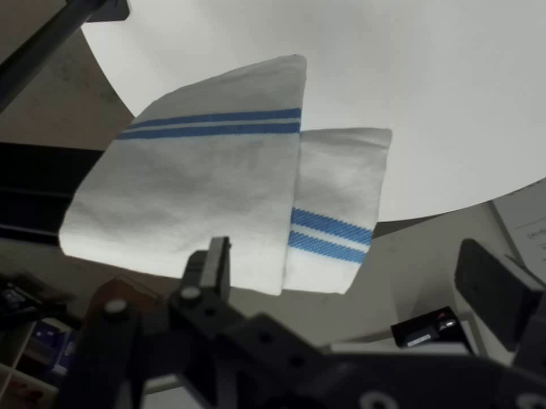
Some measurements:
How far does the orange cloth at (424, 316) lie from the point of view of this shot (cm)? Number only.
Not in view.
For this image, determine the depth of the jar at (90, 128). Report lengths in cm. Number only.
Not found.
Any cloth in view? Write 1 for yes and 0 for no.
1
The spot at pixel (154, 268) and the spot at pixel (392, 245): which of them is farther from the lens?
spot at pixel (392, 245)
